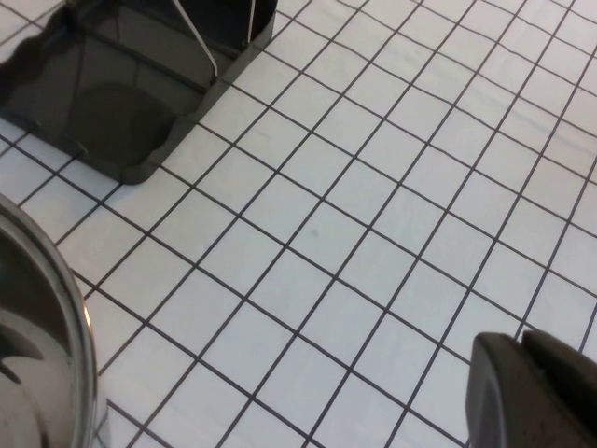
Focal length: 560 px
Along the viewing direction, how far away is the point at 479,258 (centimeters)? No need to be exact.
about 41 cm
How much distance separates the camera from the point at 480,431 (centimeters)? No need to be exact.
about 10 cm
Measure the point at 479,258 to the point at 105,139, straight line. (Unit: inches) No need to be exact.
about 11 in
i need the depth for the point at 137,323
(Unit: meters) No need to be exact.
about 0.35 m
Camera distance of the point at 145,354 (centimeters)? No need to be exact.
about 34 cm
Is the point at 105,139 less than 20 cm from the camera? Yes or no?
no
